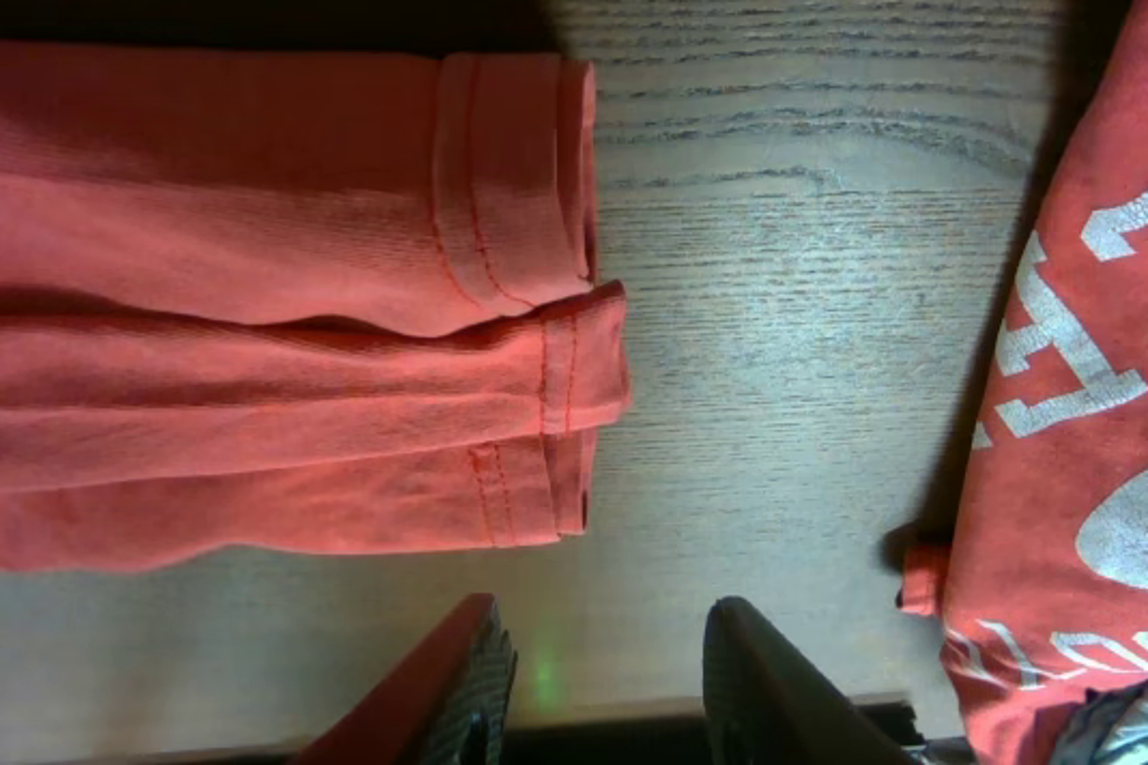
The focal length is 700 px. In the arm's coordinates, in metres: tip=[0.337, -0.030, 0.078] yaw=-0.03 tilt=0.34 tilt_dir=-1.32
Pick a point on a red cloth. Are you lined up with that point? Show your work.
Red cloth: at (271, 325)
Spot straight below the gripper: (573, 338)
Gap right in the picture: about -0.060 m
Gap up in the picture: about 0.004 m
Picture right, in the arm's axes = (cos(yaw), sin(yaw)) = (cos(-0.03), sin(-0.03)) = (1.000, -0.030)
Picture up, in the arm's axes = (-sin(yaw), cos(yaw)) = (0.030, 1.000)
Move = gap right * picture right + gap up * picture up = -0.060 * (1.000, -0.030) + 0.004 * (0.030, 1.000) = (-0.060, 0.006) m
Goal = tip + move = (0.337, -0.030) + (-0.060, 0.006) = (0.277, -0.024) m
Length of the move = sqrt((-0.060)^2 + 0.006^2) = 0.060 m
Lined up (within 0.02 m)? 0.060 >= 0.02, so no
